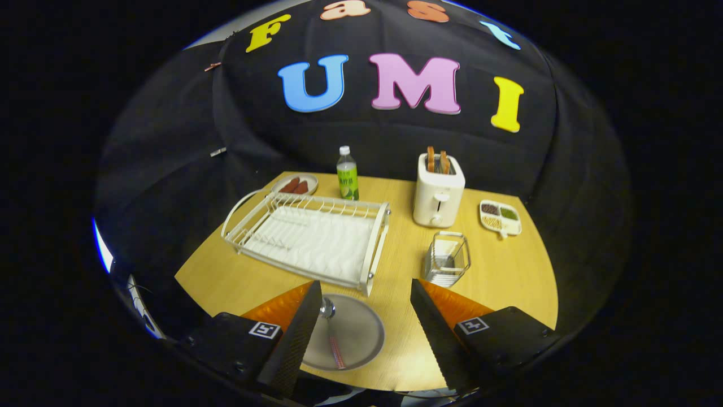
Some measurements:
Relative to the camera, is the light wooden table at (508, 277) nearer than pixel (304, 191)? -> Yes.
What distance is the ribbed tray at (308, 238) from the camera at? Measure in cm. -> Measured from the camera, the ribbed tray at (308, 238) is 47.7 centimeters away.
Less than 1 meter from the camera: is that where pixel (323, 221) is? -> Yes.
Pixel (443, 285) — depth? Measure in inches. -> The distance from the camera to pixel (443, 285) is 13.0 inches.
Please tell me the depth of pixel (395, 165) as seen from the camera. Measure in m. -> Pixel (395, 165) sits 0.756 meters from the camera.
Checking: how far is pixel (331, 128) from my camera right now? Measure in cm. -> The depth of pixel (331, 128) is 68.3 centimeters.
